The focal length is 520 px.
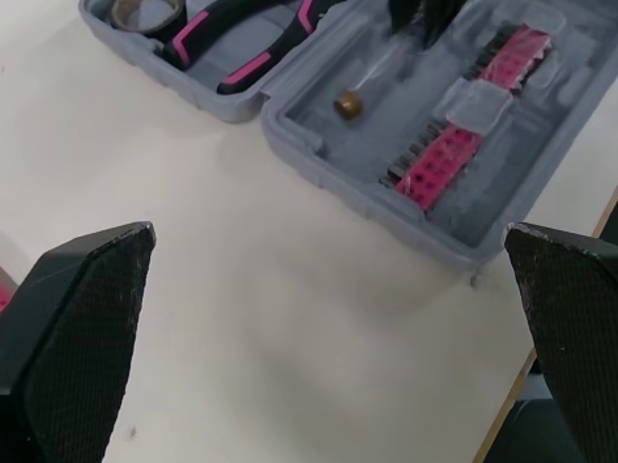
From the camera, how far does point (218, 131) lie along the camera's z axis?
0.247 meters

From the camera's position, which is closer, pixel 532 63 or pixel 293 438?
pixel 293 438

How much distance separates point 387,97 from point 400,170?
0.046 meters

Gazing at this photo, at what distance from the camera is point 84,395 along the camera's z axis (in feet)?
0.225

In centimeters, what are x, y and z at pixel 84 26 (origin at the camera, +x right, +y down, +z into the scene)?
(-12.8, -11.6, 28.1)

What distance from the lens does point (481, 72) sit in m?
0.255

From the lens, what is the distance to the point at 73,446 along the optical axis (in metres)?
0.066

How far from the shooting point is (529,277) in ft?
0.317

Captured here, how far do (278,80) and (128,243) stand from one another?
0.172 m

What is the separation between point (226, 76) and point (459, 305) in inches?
6.06

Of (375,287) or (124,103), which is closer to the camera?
(375,287)

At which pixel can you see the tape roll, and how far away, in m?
[146,8], 0.275 m

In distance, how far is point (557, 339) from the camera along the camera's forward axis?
0.287ft

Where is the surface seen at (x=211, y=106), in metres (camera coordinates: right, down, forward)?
(-0.047, -0.060, 0.243)

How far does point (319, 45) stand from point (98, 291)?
0.677ft

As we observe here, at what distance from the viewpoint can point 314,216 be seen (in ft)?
0.743

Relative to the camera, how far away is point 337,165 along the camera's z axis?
9.14 inches

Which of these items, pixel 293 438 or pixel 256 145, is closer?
pixel 293 438
